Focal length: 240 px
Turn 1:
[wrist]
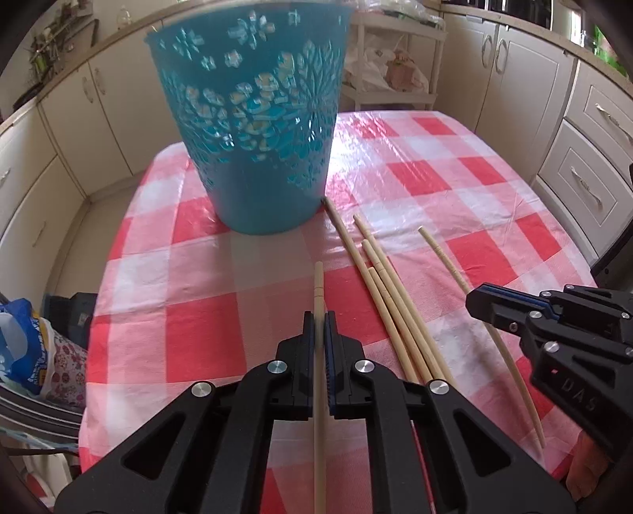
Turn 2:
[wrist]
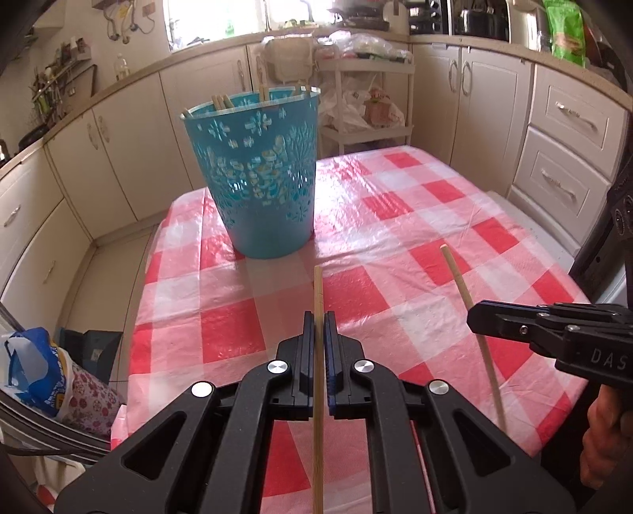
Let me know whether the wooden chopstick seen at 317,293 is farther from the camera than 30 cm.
no
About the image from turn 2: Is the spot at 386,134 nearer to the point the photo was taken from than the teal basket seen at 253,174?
no
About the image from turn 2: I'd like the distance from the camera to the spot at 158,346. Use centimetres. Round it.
18 cm
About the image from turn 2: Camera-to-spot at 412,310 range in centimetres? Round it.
20 cm
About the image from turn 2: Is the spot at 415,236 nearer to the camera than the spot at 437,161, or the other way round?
the spot at 415,236
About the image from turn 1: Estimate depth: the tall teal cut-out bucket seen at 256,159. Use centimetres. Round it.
13 cm
